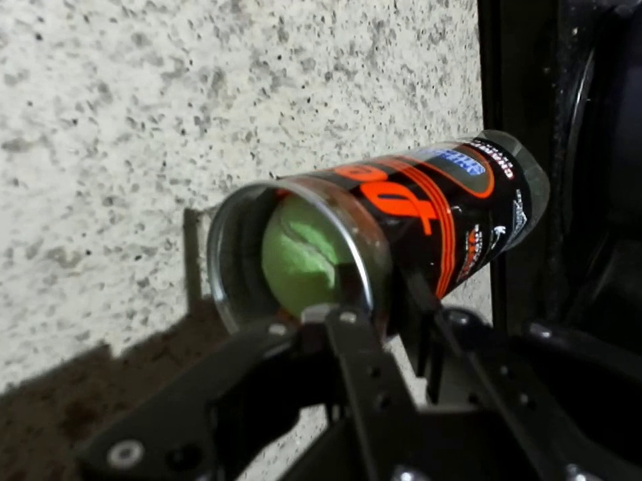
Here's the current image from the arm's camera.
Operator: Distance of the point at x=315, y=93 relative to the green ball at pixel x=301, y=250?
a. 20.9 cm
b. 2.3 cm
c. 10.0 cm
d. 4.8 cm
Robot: c. 10.0 cm
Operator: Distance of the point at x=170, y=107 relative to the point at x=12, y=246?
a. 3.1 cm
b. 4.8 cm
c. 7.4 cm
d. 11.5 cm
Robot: c. 7.4 cm
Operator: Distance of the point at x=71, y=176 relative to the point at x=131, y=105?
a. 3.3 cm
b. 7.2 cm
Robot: a. 3.3 cm
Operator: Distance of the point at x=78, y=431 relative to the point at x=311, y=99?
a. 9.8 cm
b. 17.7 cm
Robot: b. 17.7 cm
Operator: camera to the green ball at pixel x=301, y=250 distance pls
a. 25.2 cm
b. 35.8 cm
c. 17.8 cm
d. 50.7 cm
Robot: c. 17.8 cm
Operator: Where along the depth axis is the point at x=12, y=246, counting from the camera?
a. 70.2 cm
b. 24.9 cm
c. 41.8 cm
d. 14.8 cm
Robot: d. 14.8 cm
